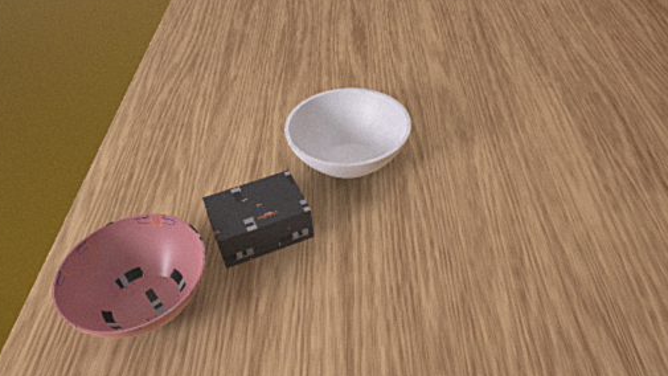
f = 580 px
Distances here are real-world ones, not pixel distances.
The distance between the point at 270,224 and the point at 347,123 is 201 mm.
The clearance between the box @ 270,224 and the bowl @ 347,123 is 18 mm.
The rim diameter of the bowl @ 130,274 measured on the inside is 132 mm.
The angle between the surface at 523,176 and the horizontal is 0 degrees.
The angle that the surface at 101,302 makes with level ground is 49 degrees.
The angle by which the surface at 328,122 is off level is 50 degrees.
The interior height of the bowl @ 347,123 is 54 mm.
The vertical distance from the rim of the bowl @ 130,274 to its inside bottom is 53 mm.
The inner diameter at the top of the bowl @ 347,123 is 137 mm.
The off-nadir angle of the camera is 46 degrees.
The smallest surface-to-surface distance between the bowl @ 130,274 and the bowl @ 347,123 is 140 mm.
